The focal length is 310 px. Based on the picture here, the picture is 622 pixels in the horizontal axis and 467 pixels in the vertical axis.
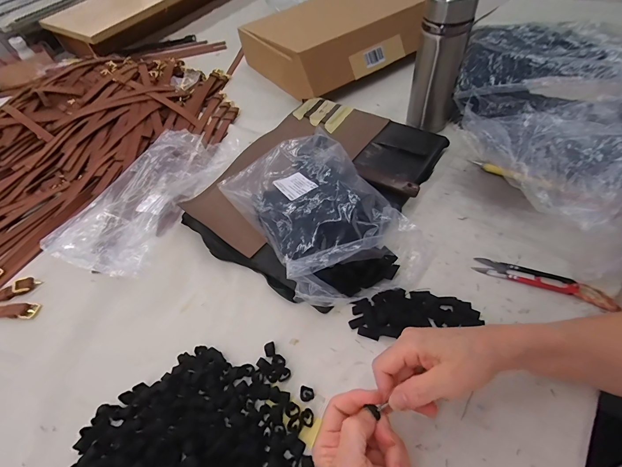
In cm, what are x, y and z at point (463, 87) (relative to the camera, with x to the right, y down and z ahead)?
(29.7, -28.4, 60.1)

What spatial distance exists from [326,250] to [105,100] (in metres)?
0.626

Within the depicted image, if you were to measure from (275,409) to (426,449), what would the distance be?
0.480 ft

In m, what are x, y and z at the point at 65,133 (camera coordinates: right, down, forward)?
(-0.476, -0.194, 0.601)

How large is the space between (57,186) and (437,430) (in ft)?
2.273

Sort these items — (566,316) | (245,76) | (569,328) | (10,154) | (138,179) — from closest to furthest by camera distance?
(569,328) < (566,316) < (138,179) < (10,154) < (245,76)

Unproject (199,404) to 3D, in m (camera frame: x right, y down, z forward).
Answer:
(-0.114, 0.174, 0.316)

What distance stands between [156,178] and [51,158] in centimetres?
23.6

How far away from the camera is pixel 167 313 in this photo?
15.64 inches

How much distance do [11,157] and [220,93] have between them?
1.401 ft

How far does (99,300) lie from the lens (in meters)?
0.416

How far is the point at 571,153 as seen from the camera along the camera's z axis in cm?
35.4

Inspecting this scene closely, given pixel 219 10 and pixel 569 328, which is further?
pixel 219 10

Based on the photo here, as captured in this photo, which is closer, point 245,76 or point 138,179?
point 138,179

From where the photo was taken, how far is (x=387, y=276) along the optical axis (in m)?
0.377

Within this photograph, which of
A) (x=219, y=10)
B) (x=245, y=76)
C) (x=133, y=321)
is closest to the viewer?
(x=133, y=321)

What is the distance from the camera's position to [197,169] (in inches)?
20.97

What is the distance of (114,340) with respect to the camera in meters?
0.380

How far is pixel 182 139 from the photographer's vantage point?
0.553 metres

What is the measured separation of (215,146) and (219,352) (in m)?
0.370

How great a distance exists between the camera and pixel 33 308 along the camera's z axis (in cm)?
42.0

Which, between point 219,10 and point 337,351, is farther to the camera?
point 219,10

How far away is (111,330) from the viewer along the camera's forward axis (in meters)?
0.389
